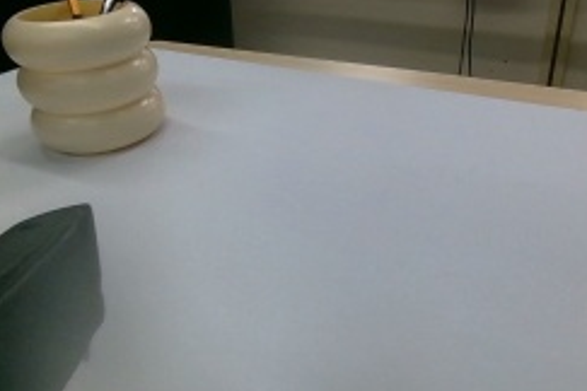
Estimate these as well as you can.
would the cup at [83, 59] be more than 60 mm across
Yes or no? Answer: yes
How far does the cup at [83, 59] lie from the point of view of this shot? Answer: 354 mm
